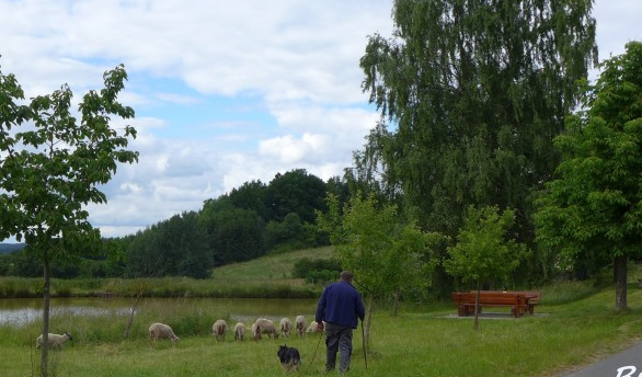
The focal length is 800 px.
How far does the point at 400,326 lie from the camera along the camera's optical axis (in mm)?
24344

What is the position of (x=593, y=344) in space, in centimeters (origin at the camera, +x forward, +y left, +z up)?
(1581, -548, -314)

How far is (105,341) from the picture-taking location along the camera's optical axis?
73.1 feet

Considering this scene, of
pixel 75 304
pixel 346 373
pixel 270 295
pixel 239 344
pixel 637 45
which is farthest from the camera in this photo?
pixel 270 295

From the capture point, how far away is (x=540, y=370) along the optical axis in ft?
41.0

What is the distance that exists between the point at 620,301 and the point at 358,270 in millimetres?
11952

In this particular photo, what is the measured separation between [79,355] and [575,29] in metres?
23.1

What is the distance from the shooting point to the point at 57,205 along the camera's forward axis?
1053 cm

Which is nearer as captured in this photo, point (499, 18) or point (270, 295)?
point (499, 18)

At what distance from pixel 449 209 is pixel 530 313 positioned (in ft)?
20.5

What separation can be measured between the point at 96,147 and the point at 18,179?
118 cm

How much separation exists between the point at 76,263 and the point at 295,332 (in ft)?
47.9

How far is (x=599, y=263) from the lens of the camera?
33.5 meters

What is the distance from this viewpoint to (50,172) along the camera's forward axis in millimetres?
10602

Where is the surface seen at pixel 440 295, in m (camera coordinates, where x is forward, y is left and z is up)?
(34.84, -5.28, -4.70)

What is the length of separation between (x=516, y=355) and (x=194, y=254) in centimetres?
6524

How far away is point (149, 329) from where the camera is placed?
72.8ft

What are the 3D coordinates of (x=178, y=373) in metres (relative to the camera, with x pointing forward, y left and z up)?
(13.74, 2.43, -3.15)

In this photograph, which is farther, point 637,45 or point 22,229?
point 637,45

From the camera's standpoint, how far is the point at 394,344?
1773 centimetres

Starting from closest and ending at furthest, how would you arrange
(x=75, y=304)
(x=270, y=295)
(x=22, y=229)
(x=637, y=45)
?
(x=22, y=229) < (x=637, y=45) < (x=75, y=304) < (x=270, y=295)

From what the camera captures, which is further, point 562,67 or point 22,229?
point 562,67

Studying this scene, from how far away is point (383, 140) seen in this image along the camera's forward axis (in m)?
33.6
